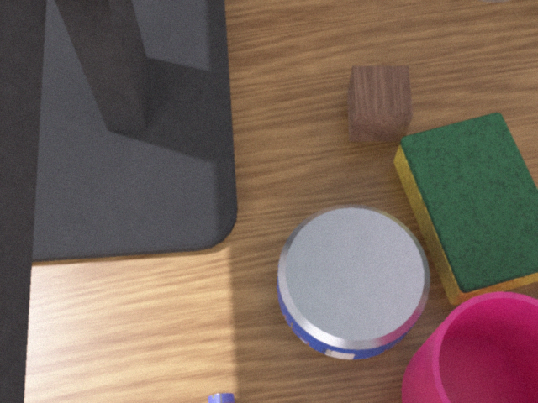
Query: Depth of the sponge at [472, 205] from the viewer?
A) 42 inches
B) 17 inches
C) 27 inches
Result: B
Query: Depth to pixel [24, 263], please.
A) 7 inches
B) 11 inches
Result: B
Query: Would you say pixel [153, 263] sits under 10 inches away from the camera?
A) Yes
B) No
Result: B
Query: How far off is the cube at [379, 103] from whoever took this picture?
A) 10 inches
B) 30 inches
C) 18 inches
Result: C
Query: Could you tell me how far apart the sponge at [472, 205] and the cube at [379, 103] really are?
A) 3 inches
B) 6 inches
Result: A
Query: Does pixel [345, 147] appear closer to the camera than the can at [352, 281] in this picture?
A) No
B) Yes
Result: A
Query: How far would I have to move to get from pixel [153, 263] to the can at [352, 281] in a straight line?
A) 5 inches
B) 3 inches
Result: A
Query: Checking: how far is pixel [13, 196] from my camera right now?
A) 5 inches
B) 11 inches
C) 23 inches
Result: B
